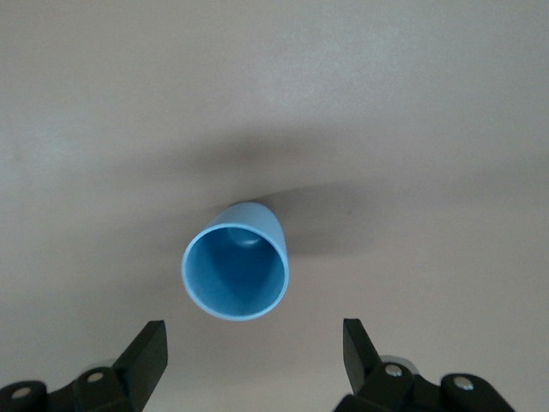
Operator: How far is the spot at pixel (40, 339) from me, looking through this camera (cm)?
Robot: 39.2
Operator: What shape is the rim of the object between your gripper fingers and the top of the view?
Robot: Round
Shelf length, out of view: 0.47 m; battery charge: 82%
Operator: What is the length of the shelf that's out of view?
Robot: 0.47 m
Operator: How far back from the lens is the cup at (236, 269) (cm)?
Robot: 31.4
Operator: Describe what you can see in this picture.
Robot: A light blue cup stands on a plain greyish surface, with the two black fingers of your gripper showing at the bottom corners.
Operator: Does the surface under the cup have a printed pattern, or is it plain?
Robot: It's plain, with soft shadows
